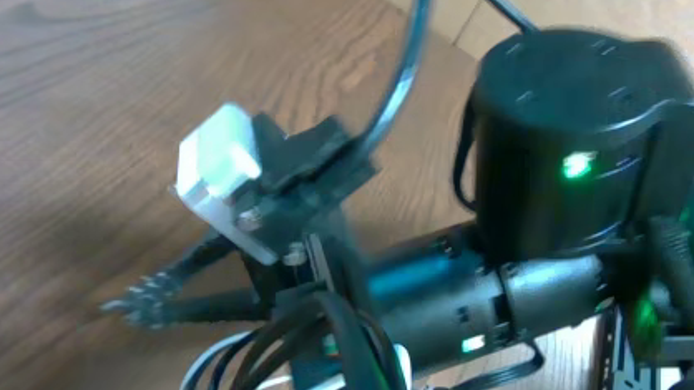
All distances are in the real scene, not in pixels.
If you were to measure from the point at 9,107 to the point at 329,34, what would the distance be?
400mm

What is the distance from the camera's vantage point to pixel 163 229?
0.45m

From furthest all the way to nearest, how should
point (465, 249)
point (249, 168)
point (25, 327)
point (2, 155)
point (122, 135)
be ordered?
point (122, 135) → point (2, 155) → point (25, 327) → point (465, 249) → point (249, 168)

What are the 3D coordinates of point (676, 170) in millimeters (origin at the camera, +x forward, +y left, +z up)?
(162, -105, 8)

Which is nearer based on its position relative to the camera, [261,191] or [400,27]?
[261,191]

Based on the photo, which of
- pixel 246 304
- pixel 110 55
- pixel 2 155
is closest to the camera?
pixel 246 304

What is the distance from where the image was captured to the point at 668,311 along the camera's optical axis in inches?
7.18

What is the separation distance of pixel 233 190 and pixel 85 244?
0.31 meters

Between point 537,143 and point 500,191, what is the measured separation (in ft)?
0.09

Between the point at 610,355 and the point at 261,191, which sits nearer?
the point at 261,191

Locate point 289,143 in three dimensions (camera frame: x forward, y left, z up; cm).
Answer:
(16.7, 1.7, 1.5)

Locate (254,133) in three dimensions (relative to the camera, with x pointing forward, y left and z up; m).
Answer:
(0.173, 0.028, 0.019)

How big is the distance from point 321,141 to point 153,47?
49.4cm

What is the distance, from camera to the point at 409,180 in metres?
0.60

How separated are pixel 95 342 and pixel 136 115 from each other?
0.752 feet

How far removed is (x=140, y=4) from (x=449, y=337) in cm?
57.7

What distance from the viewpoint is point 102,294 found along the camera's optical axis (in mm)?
397

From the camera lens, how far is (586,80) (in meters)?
0.16

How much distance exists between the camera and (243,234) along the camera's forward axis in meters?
0.17

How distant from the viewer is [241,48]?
2.137 feet

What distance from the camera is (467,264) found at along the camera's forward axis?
20.5cm

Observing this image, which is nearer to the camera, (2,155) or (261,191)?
(261,191)

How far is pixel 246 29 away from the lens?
0.68 meters
